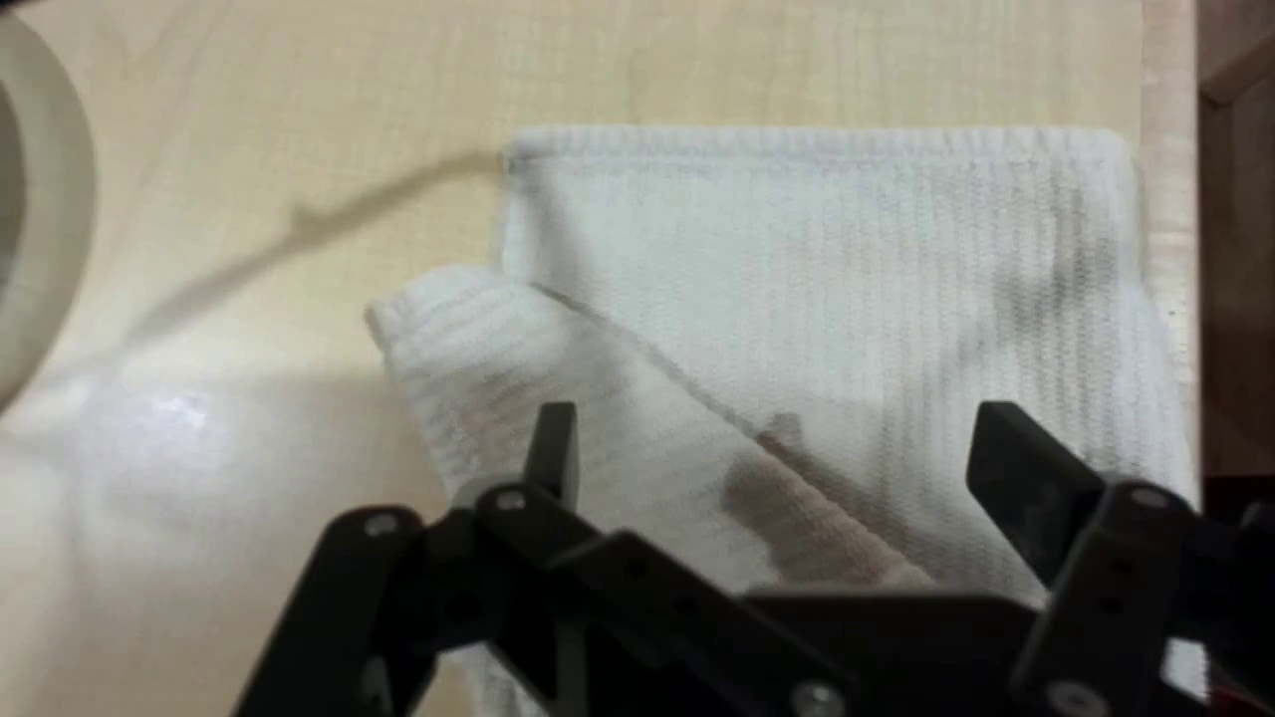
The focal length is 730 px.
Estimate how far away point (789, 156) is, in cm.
25.3
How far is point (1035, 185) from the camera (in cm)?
24.9
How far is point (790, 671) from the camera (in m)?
0.073
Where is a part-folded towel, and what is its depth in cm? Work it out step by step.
Position in the image: (827, 260)
Edges: (386, 364), (1175, 368)
Size in the image = √((1175 - 386)² + (368 - 364)²) = 789 px
Actual size ≈ 25.0 cm
Depth = focal length · actual size / size in the image = 730 · 25.0 / 789 = 23.1 cm
